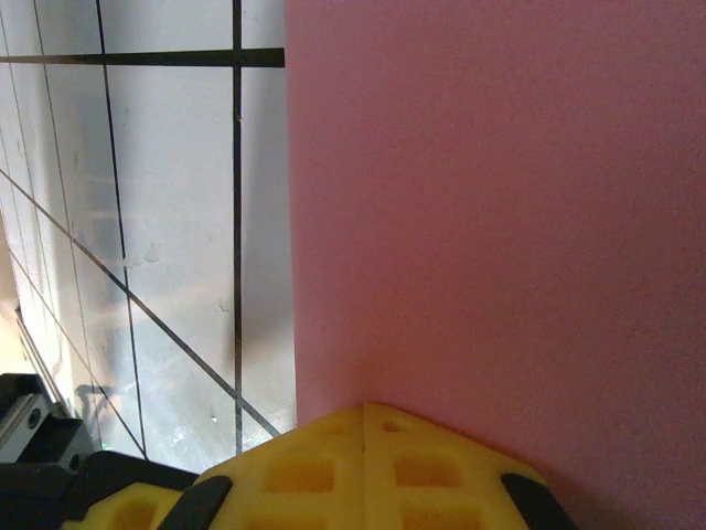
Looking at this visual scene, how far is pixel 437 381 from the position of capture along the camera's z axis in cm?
7.5

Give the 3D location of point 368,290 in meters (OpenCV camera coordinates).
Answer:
(0.003, 0.004, 0.081)

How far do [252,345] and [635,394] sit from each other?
0.098 m

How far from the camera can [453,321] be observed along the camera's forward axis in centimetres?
7.0

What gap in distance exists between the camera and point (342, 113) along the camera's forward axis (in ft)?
0.246

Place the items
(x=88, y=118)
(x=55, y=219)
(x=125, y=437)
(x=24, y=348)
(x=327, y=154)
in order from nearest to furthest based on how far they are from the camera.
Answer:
(x=327, y=154) < (x=88, y=118) < (x=125, y=437) < (x=55, y=219) < (x=24, y=348)

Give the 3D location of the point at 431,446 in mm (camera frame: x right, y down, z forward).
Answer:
(13, 29, 71)

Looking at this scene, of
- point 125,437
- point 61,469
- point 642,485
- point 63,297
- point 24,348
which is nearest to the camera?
point 642,485

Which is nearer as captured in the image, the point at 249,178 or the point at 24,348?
the point at 249,178

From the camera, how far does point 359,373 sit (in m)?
0.088

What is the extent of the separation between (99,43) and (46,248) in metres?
0.229

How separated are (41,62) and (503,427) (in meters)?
0.294

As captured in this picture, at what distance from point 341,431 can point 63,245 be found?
0.952 feet

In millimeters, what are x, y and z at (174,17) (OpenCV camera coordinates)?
(-51, -72, 123)

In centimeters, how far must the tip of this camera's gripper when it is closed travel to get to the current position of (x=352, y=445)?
2.1

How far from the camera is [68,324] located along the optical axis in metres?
0.329

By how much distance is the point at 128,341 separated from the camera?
222 mm

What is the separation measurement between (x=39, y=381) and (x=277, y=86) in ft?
0.388

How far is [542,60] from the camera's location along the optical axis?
0.170 ft

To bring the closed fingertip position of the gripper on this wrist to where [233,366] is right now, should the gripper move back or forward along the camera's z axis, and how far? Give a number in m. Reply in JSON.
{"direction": "forward", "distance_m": 0.046}

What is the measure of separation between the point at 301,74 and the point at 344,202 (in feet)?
0.081

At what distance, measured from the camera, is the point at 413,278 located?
7.3 centimetres

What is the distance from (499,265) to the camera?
6.2 centimetres

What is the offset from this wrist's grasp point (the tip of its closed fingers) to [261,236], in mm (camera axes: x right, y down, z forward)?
(-25, -43, 20)

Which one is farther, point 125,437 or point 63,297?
point 63,297

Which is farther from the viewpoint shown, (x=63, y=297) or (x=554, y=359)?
(x=63, y=297)

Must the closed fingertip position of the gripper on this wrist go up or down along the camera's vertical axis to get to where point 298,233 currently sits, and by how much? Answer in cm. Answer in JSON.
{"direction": "up", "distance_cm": 4.2}
